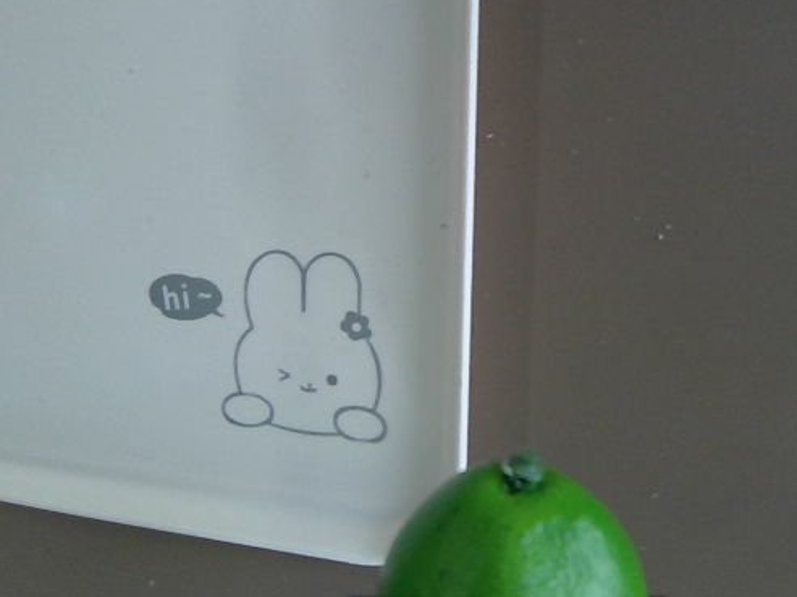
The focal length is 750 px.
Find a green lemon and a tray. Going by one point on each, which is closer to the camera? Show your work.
Green lemon: pixel (513, 537), depth ≈ 11.2 cm
Tray: pixel (201, 68), depth ≈ 25.3 cm
Depths: 11.2 < 25.3
Closer to the camera: green lemon
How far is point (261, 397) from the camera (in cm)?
25.9
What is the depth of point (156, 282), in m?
0.265
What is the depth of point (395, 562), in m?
0.122
